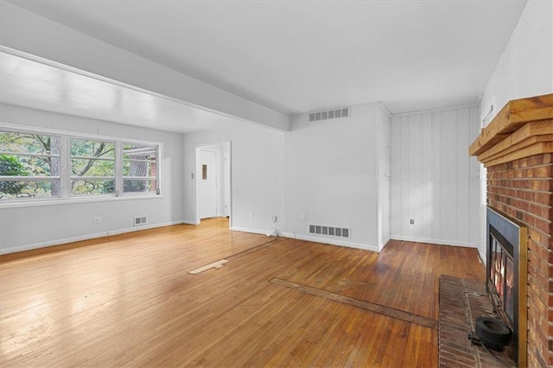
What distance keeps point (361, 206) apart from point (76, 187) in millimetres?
5723

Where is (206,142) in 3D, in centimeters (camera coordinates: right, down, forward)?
(-185, -109, 702)

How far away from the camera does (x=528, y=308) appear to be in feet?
4.93

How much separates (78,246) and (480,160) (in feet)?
20.8

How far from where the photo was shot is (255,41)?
2.47 meters

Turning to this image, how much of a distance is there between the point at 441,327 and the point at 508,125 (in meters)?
1.71

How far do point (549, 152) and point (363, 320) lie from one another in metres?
1.88

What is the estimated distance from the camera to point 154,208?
6.86m

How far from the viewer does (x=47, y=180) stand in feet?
16.7

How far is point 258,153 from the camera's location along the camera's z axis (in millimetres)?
6113

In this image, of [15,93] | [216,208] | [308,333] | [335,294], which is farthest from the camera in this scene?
[216,208]

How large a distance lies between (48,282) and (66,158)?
9.77 ft

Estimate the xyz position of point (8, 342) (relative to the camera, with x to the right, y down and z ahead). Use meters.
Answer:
(-2.13, 1.26, 2.10)

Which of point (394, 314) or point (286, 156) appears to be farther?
point (286, 156)

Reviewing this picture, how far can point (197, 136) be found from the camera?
7242 millimetres

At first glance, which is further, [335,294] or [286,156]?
[286,156]

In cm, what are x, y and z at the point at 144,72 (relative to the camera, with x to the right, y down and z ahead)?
(-141, -119, 283)

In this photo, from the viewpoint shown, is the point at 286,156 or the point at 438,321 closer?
the point at 438,321

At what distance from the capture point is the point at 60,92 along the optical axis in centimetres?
385

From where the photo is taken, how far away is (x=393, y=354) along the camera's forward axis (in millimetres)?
1933

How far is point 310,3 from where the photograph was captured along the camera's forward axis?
1.95m

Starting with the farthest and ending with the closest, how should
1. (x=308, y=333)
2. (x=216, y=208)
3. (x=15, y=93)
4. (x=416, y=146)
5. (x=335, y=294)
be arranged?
1. (x=216, y=208)
2. (x=416, y=146)
3. (x=15, y=93)
4. (x=335, y=294)
5. (x=308, y=333)

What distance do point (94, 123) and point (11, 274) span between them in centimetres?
328
